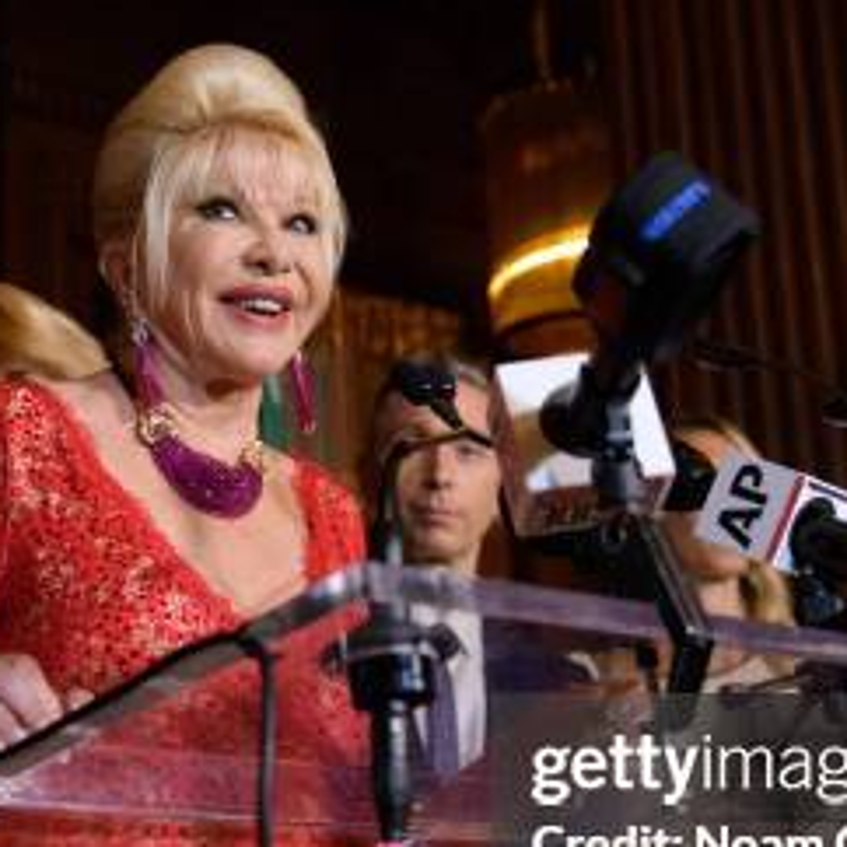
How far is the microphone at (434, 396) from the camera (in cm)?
96.7
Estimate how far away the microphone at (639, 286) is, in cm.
81.6
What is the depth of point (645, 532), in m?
0.878
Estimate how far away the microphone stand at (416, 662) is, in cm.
76.4
